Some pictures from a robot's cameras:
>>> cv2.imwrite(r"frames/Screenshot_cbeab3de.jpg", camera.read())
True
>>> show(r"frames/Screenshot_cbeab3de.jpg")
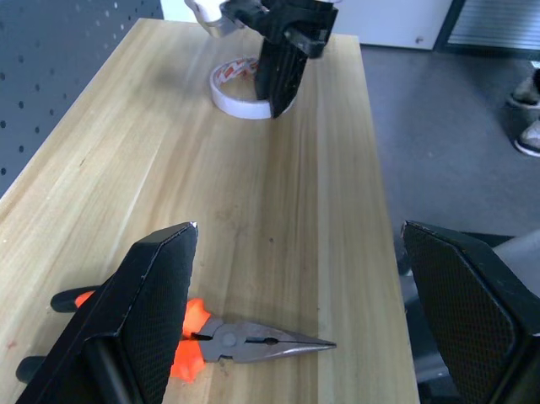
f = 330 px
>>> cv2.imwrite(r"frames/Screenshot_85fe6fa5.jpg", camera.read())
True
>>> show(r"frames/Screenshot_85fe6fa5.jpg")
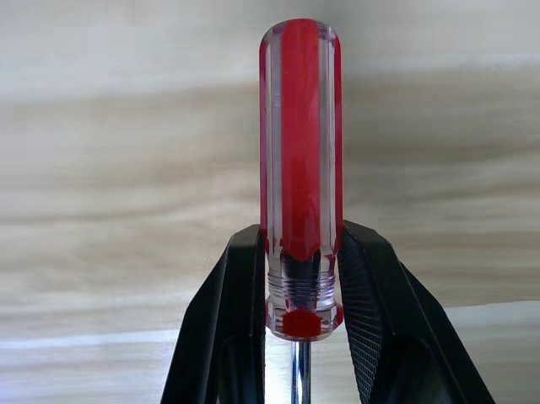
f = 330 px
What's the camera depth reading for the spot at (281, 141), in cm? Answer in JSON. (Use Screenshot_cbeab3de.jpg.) {"answer_cm": 28.6}
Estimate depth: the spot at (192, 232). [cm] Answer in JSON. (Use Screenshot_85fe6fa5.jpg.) {"answer_cm": 16.6}
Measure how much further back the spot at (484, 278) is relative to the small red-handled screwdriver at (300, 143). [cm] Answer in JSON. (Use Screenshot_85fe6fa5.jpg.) {"answer_cm": 7.6}
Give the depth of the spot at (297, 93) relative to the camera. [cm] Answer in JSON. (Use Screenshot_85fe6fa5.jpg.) {"answer_cm": 8.3}
